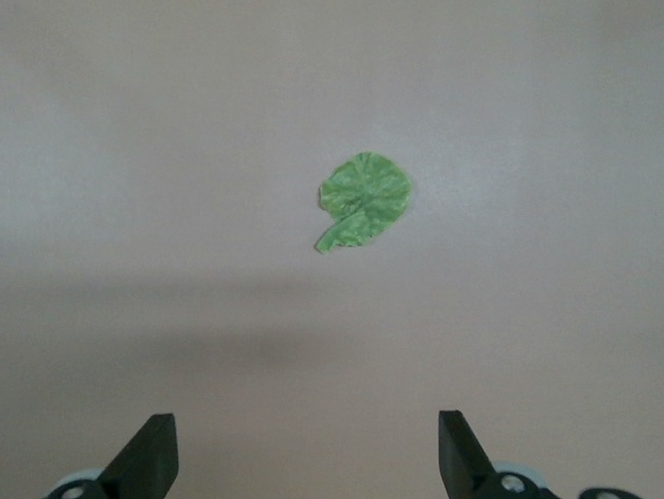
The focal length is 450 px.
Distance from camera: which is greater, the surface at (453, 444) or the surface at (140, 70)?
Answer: The surface at (140, 70)
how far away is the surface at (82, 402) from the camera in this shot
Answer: 603 millimeters
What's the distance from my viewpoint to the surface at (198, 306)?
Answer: 593 millimeters
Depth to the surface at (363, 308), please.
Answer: 588 millimeters
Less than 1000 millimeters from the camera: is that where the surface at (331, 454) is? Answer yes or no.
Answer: Yes
